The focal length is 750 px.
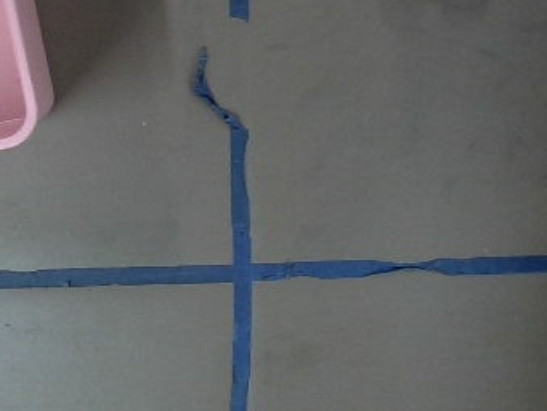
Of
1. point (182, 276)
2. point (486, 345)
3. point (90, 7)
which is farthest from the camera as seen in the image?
point (486, 345)

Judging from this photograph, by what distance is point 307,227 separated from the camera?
0.407 meters

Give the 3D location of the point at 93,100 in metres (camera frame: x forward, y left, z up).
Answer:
(0.383, 0.094, 0.055)

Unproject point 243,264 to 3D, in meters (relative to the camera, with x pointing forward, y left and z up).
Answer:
(0.406, 0.017, -0.032)

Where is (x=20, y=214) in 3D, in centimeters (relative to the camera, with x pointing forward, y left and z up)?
(38.6, 13.5, -0.5)

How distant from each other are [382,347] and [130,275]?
14.5 cm

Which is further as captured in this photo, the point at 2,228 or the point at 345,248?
the point at 345,248

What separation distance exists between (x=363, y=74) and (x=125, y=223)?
0.148m

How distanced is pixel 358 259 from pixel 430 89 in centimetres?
9.8

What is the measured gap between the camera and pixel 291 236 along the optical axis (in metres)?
0.407

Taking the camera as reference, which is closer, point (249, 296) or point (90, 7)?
point (90, 7)

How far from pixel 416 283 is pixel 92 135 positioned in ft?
0.635

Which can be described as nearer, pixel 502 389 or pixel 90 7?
pixel 90 7

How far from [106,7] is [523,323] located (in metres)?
0.285

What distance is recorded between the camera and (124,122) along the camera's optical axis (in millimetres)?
387

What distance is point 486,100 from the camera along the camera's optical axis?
410 mm

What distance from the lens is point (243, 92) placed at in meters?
0.392

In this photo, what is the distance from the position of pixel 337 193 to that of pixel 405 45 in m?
0.084

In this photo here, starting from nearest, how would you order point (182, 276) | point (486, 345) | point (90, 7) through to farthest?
point (90, 7)
point (182, 276)
point (486, 345)

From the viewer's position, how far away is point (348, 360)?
421 mm

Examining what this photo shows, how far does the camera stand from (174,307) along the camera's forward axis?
0.404 m

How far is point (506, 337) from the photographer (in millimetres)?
431

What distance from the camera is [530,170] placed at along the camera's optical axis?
1.373ft
